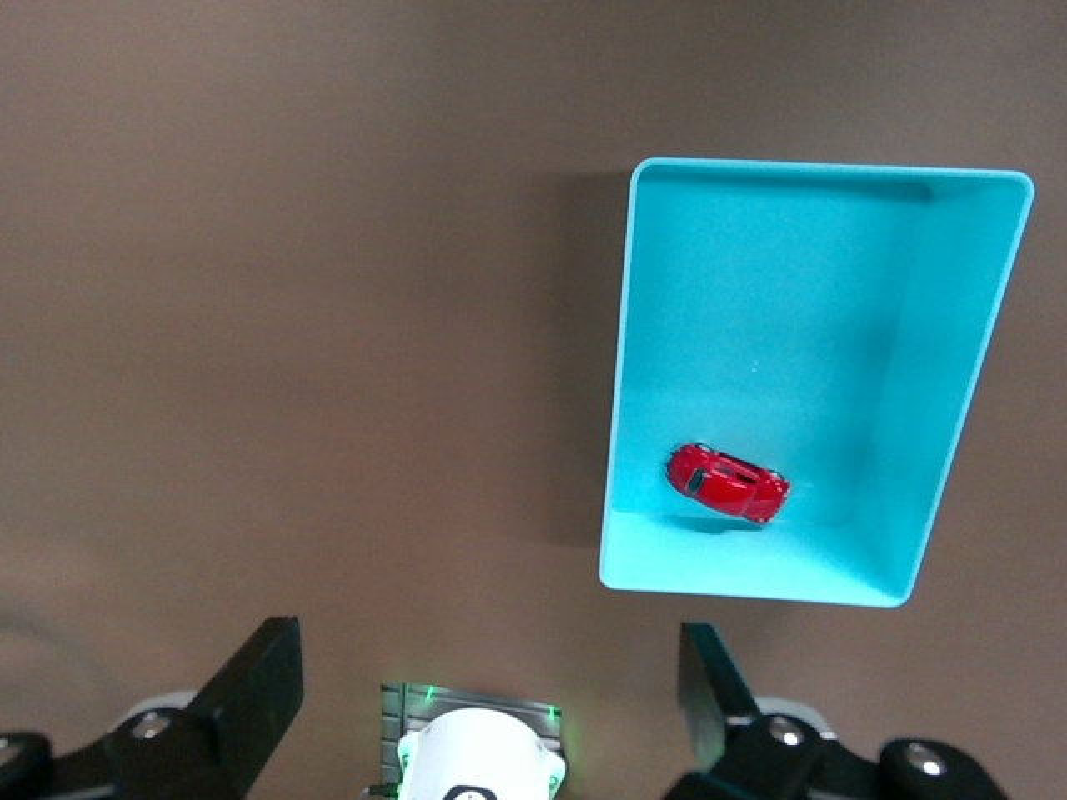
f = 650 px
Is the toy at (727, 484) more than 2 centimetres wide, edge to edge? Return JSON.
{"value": true}
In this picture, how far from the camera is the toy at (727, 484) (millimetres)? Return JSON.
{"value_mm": 503}
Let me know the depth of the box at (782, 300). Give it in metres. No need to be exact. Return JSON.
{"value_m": 0.49}
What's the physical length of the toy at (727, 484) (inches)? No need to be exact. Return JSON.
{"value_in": 4}
